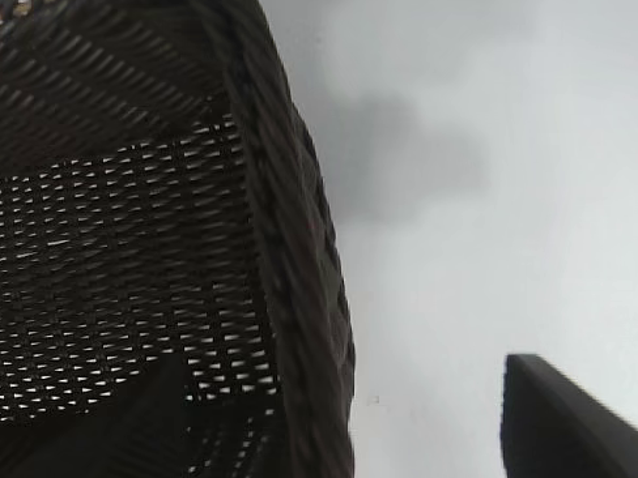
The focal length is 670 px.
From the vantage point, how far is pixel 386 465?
33.7cm

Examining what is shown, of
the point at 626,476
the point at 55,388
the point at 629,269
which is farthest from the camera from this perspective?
the point at 55,388

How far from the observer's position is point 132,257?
13.27 inches

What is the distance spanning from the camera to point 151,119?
30.9cm

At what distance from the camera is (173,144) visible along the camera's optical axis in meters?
0.330

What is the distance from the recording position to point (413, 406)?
13.13 inches

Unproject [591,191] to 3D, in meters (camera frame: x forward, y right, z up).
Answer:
(0.311, 0.127, 0.022)

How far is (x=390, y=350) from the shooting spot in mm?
339

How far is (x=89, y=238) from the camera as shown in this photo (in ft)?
1.132

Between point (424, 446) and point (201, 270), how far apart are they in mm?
139

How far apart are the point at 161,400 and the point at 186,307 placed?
226 mm

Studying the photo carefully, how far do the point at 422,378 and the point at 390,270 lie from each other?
5.6 centimetres

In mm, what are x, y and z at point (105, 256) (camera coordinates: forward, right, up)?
(342, -108, -9)

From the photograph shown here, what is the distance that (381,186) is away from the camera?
0.345m

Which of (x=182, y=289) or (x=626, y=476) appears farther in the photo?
(x=182, y=289)

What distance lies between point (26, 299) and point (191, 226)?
10.4 centimetres

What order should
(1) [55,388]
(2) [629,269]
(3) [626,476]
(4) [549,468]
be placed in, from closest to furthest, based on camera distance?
1. (3) [626,476]
2. (4) [549,468]
3. (2) [629,269]
4. (1) [55,388]

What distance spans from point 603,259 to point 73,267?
0.852 feet

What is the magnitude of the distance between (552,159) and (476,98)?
4.8cm

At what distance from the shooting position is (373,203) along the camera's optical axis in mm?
346

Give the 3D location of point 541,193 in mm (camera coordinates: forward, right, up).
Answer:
(318, 106, 22)

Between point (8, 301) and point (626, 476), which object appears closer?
point (626, 476)

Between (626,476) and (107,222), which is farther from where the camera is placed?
(107,222)
